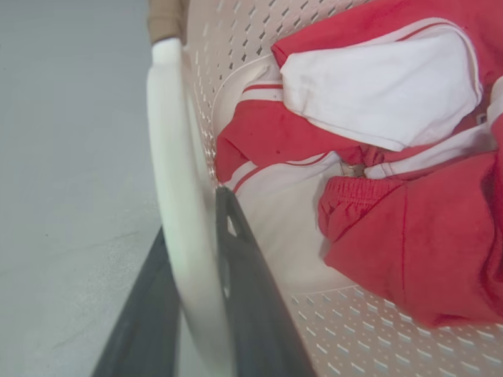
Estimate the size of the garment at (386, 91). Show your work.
True size ≈ 13.4 cm
Edge pixels: (299, 115), (476, 68)
Size in the image = sqrt((476 - 299)^2 + (115 - 68)^2) = 183 px
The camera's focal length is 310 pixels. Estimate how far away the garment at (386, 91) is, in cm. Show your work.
Distance = focal length * true size / size in the image = 310 * 13.4 / 183 = 22.7 cm
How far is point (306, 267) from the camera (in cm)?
26.0
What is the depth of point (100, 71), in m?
0.297
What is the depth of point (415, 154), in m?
0.233
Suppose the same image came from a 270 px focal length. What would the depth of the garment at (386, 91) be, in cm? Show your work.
Distance = focal length * true size / size in the image = 270 * 13.4 / 183 = 19.8 cm
